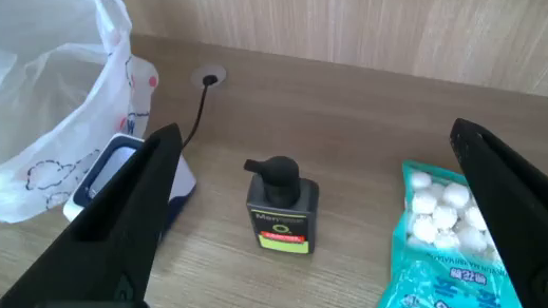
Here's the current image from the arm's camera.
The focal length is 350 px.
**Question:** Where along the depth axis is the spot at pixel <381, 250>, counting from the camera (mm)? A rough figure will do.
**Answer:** 387 mm.

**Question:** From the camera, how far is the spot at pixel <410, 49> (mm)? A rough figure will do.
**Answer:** 507 mm.

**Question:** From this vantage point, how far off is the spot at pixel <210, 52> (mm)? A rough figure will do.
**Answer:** 623 mm.

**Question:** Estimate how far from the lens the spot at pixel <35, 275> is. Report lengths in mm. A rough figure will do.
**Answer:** 70 mm.

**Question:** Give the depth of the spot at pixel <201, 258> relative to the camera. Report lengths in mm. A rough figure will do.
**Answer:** 393 mm.

